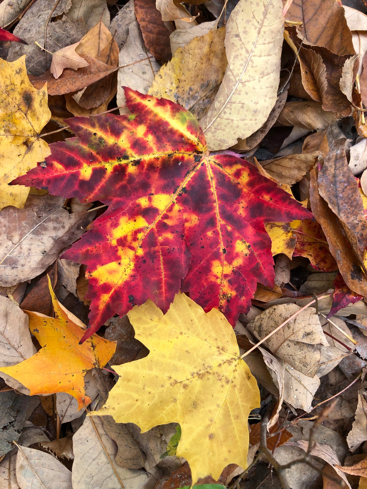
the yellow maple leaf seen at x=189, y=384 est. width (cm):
6.1
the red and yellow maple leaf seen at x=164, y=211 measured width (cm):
8.4
